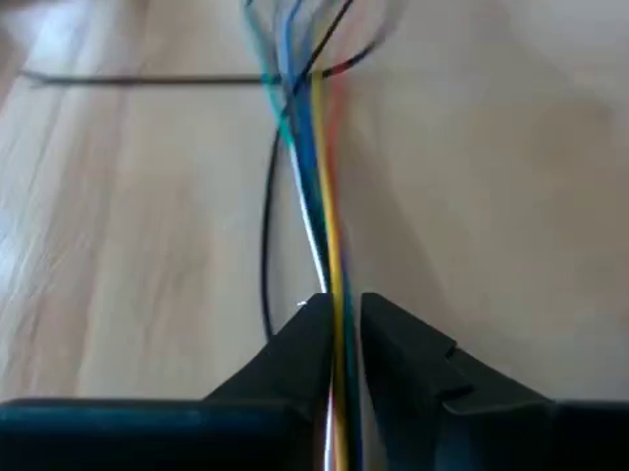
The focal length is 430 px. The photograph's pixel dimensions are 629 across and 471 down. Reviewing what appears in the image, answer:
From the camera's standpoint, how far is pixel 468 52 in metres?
0.18

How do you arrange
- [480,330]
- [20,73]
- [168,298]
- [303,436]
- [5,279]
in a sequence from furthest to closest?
[20,73]
[5,279]
[168,298]
[480,330]
[303,436]

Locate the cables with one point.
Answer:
(315, 196)

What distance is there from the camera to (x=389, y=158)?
0.15 meters

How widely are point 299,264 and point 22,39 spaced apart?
304 mm

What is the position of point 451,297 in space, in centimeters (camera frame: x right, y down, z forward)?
(3.7, 1.7, 11.6)

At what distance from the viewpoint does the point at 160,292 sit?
0.14 meters

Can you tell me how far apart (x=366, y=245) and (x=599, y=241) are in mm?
64

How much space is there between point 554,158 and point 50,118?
238mm

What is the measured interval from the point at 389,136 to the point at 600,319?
89mm

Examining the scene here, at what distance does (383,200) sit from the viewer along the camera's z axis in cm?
14.1

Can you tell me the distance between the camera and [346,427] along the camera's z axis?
9.8cm

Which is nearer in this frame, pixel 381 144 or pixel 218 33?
pixel 381 144

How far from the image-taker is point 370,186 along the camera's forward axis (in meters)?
0.15

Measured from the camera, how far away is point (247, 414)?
3.4 centimetres

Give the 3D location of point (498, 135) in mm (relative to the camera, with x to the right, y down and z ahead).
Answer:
(63, -34, 146)

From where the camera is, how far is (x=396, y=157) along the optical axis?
0.15 m

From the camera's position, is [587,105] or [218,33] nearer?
[587,105]
